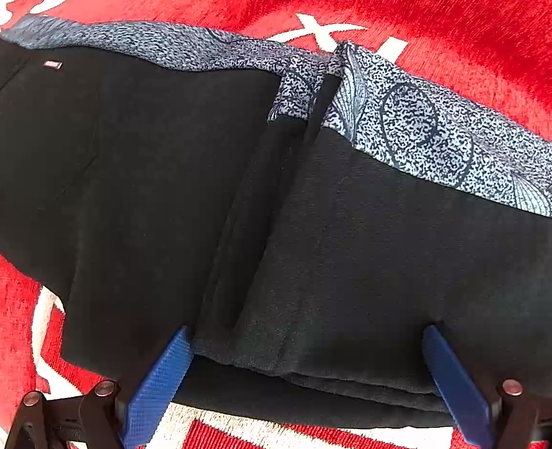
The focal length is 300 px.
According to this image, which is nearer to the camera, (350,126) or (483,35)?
(350,126)

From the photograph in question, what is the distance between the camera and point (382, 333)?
0.106 meters

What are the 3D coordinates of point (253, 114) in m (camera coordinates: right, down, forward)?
(-0.013, -0.057, 0.147)

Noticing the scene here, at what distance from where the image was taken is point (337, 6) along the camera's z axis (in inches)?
7.82

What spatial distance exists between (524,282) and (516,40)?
18.6cm

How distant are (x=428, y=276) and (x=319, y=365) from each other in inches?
2.29

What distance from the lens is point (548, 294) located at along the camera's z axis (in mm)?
100

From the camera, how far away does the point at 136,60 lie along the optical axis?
171 millimetres

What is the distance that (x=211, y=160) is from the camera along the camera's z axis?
14.3 centimetres

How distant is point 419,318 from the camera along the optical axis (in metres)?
0.106

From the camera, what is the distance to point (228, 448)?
121 millimetres

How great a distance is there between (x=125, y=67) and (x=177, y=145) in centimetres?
9.2

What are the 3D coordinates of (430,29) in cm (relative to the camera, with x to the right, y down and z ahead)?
(12.0, -16.3, 17.8)

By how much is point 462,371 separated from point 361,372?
0.042m

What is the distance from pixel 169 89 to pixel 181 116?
0.028 m

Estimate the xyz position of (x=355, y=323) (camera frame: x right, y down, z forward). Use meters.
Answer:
(0.031, 0.039, 0.108)

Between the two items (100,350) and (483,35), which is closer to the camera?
(100,350)

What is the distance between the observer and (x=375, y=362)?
102 mm

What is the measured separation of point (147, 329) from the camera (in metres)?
0.122

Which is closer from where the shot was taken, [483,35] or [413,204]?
[413,204]

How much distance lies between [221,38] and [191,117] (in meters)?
0.070
